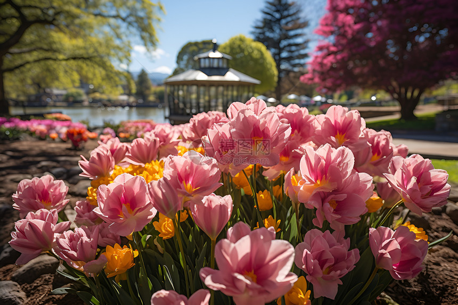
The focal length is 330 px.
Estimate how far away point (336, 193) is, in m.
0.50
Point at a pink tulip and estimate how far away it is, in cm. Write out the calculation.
Pixel: (252, 268)
Opposite edges: (200, 278), (293, 260)
Size in the image = sqrt((293 - 200)^2 + (278 - 260)^2) = 95 px
Actual size: about 12.4 cm
Distance = focal length * actual size / size in the image = 330 * 12.4 / 95 = 43.1 cm
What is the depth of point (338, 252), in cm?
49.0
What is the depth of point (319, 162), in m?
0.50
